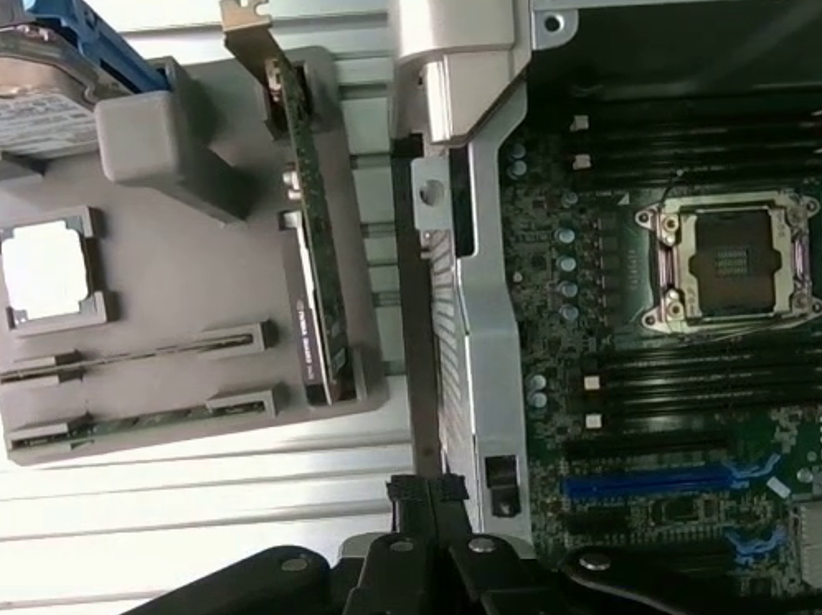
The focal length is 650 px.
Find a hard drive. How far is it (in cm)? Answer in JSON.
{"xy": [0, 65], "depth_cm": 23.1}
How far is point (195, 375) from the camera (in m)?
0.36
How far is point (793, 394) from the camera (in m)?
0.36
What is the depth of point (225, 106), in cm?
36.0
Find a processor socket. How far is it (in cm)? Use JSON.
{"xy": [732, 253], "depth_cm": 35.3}
